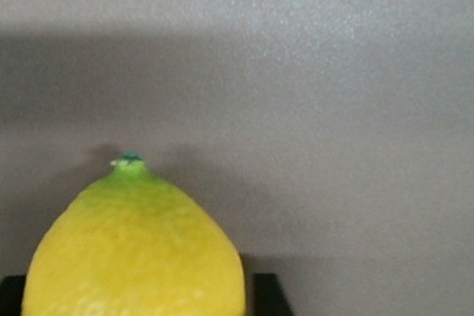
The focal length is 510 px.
How far away does the lemon located at (133, 277) sit from the point where this was shot?
=> approx. 11.1 cm
In the wrist camera image, does the gripper need to move up or down to point straight at the lemon located at (133, 277)?
=> up
